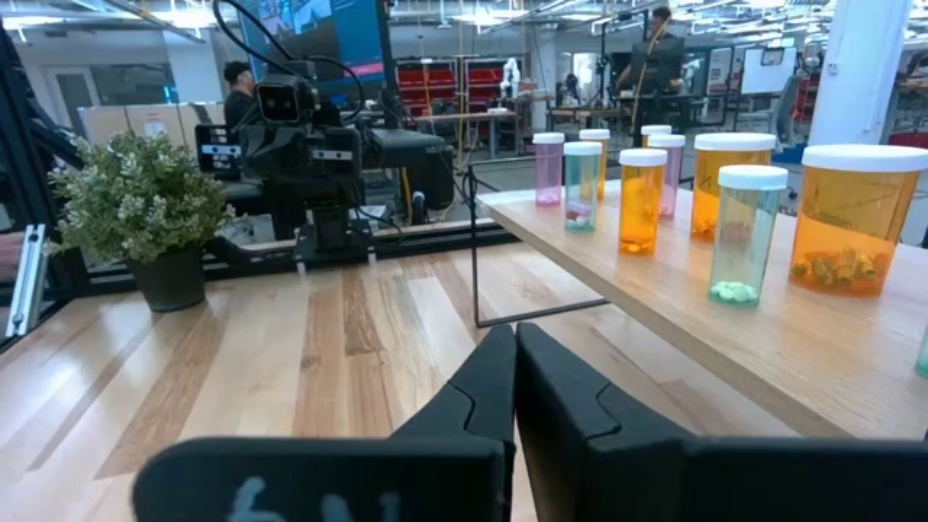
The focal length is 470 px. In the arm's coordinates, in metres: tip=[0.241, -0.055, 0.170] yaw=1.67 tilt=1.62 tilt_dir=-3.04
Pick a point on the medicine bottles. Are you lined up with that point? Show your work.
Medicine bottles: pixel (747, 231)
Spot straight below the gripper: below the picture
Offset right in the picture ≈ 0.117 m
Offset up in the picture ≈ 0.111 m
Picture right, in the arm's axes = (cos(yaw), sin(yaw)) = (cos(1.67), sin(1.67)) = (-0.099, 0.995)
Picture up, in the arm's axes = (-sin(yaw), cos(yaw)) = (-0.995, -0.099)
Move = offset right · picture right + offset up · picture up = 0.117 · (-0.099, 0.995) + 0.111 · (-0.995, -0.099) = (-0.122, 0.105) m
New position = tip + move = (0.241, -0.055) + (-0.122, 0.105) = (0.119, 0.050) m
Length of the move = √((-0.122)² + 0.105²) = 0.161 m
Lined up (within 0.02 m)? 0.161 ≥ 0.02, so no
